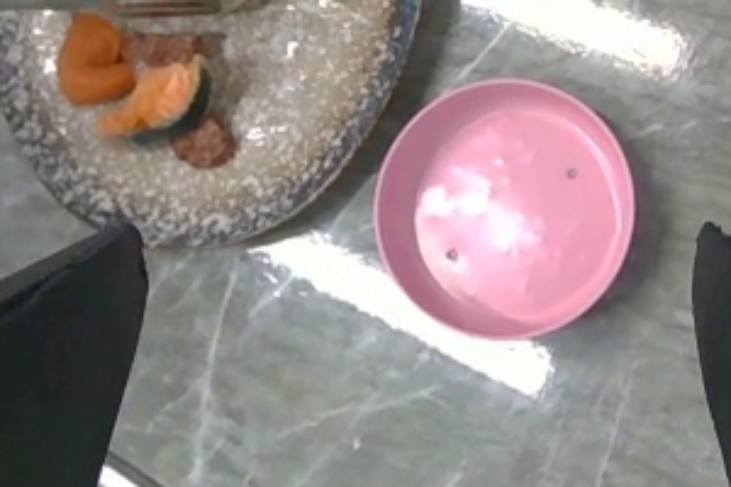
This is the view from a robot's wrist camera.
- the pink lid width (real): 0.11 meters
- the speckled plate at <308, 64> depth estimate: 0.48 meters
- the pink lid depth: 0.43 meters
